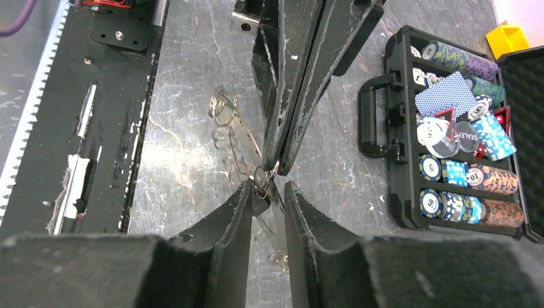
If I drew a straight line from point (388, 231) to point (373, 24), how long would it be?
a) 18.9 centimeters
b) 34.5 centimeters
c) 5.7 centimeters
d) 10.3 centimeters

b) 34.5 centimeters

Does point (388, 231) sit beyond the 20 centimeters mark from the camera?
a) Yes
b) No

a) Yes

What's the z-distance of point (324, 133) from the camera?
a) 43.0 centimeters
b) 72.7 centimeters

a) 43.0 centimeters

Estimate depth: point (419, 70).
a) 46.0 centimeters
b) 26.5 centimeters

a) 46.0 centimeters

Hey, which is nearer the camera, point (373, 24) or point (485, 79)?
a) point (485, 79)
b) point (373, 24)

b) point (373, 24)

